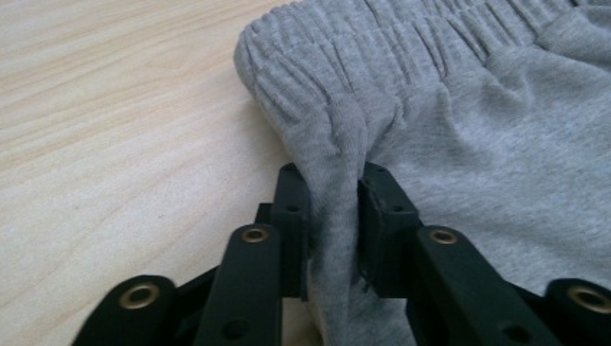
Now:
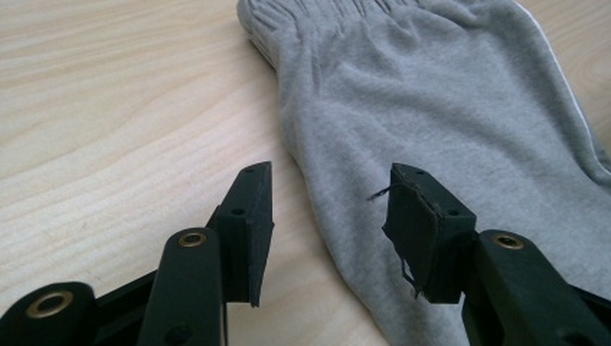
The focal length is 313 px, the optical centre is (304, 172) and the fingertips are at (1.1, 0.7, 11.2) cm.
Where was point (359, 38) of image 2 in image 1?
[431, 119]
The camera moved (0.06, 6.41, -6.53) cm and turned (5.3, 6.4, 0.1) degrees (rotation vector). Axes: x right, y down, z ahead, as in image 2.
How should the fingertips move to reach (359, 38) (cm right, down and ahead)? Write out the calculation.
Same point in image 1: (431, 119)
Lens distortion: small
Without the rotation = (431, 119) rotated by (-5.3, -6.4, -0.1) degrees = (391, 150)
Parallax in y = 150 − 38 = 112 px
Pixels from centre = 150 − 172 = -22 px
Depth = (focal length × move down − pixels from centre × move ahead) ÷ parallax = (313 × 6.41 − (-22) × (-6.53)) ÷ 112 = (2006.33 − 143.66) ÷ 112 = 1862.67 ÷ 112 = 16.6 cm
Right of the camera = (x − centre x) × depth ÷ focal length = (359 − 304) × 16.6 ÷ 313 = 2.9 cm
Down from the camera = (y − centre y) × depth ÷ focal length = (38 − 172) × 16.6 ÷ 313 = -7.1 cm
Offset = (right, down, depth) − fingertips = (2.9, -7.1, 16.6) − (1.1, 0.7, 11.2) = (1.8, -7.8, 5.4) cm
Would closing now pinch that exact spot? no
